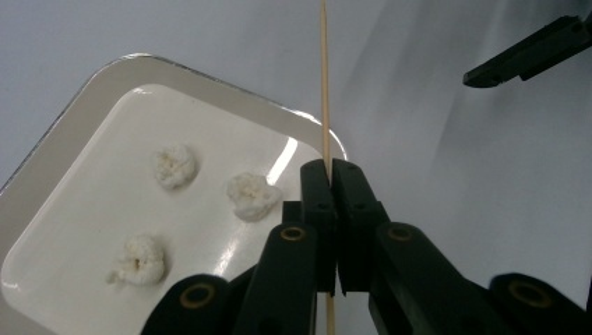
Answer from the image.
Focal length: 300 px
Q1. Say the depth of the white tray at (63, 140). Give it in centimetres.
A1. 15.8 cm.

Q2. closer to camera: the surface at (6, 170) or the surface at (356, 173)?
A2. Looks like the surface at (356, 173).

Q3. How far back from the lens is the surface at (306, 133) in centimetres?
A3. Close to 16.0 cm.

